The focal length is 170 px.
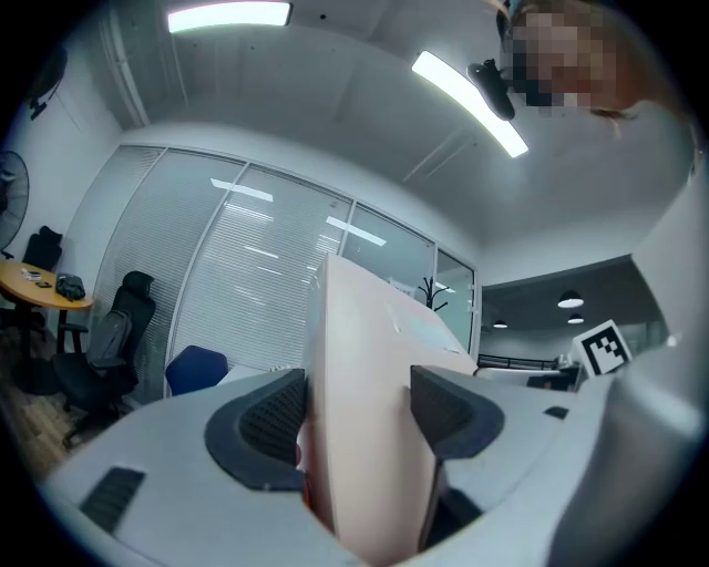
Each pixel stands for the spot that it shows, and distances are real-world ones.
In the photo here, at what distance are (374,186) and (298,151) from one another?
87.3cm

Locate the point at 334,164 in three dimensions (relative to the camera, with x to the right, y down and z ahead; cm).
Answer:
(-21.6, -120.7, 148.8)

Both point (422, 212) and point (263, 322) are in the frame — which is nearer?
point (263, 322)

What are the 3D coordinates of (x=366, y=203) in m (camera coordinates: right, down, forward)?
(0.107, -0.768, 1.526)

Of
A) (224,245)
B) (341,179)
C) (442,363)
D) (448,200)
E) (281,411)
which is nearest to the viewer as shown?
(281,411)

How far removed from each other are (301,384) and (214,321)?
50.28 inches

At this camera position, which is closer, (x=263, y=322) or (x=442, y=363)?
(x=442, y=363)

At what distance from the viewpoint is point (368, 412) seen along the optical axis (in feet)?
0.240

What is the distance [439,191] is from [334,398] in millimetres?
2712

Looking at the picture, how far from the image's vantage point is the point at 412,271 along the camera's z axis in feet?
5.335

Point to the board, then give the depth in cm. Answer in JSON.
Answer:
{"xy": [366, 366], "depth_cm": 9.7}

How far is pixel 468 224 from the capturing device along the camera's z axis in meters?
2.225

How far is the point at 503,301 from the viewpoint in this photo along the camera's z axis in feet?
12.218

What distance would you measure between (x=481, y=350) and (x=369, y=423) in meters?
6.441

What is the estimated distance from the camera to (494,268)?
1.930m

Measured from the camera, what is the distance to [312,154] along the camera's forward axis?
1419 mm

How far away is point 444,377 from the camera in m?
0.067

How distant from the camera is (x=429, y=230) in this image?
1.833 metres
